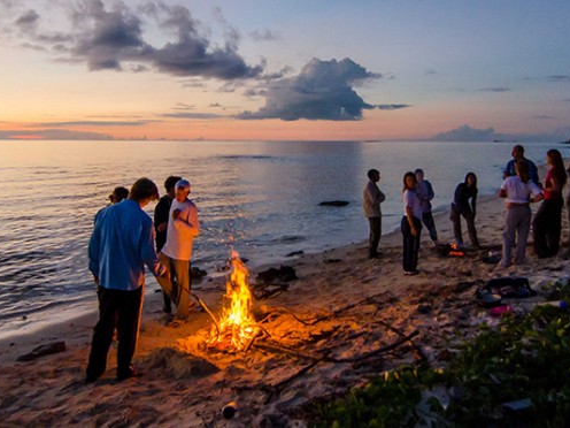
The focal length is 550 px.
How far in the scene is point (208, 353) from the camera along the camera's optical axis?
6718 millimetres

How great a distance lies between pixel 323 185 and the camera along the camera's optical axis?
4541cm

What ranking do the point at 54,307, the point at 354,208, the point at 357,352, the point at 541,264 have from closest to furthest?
the point at 357,352 → the point at 541,264 → the point at 54,307 → the point at 354,208

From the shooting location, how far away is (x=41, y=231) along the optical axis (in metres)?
22.3

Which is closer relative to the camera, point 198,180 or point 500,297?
point 500,297

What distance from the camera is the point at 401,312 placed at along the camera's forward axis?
7.55 metres

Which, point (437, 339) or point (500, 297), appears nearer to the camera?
point (437, 339)

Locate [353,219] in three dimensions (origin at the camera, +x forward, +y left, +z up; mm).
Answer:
(25498, -3183, -245)

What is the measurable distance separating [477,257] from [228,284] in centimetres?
563

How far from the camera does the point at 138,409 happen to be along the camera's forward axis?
17.2ft

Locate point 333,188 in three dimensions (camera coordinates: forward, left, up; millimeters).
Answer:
(43286, -3856, 2046)

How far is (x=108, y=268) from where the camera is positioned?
18.9 ft

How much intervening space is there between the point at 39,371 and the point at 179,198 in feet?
9.62

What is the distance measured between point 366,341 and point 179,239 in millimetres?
3199

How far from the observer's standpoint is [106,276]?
5788mm

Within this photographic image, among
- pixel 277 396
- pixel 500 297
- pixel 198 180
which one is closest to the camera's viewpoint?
pixel 277 396

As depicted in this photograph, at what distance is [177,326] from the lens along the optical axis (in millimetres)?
8462

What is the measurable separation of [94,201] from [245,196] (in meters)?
9.91

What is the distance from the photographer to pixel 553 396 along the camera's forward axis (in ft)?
14.4

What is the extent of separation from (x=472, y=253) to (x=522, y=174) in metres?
3.18

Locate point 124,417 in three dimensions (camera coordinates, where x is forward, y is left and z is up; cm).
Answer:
(513, 151, -191)

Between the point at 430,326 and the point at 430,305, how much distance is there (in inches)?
39.6

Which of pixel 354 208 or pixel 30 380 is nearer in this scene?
pixel 30 380
